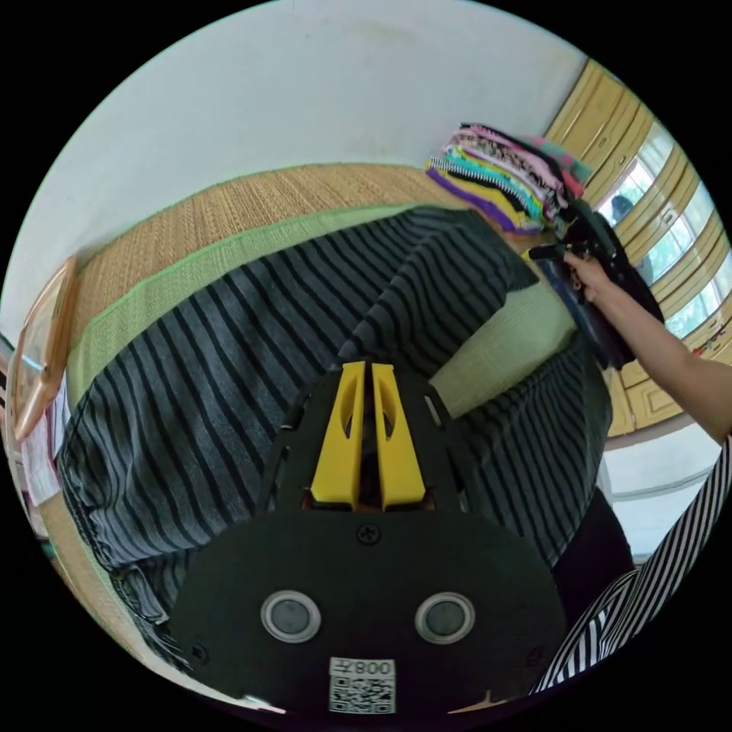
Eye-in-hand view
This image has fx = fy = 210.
pixel x=457, y=216 farther than pixel x=277, y=354 by: 21.1 cm
pixel x=246, y=426 camera range: 18.7 cm
real distance pixel x=454, y=337 to pixel x=246, y=426: 27.8 cm
pixel x=208, y=381 z distance from camera: 19.1 cm
depth order pixel x=362, y=554 vs pixel x=454, y=337 - farther: pixel x=454, y=337
lens-to-pixel x=223, y=355 distance: 20.3 cm
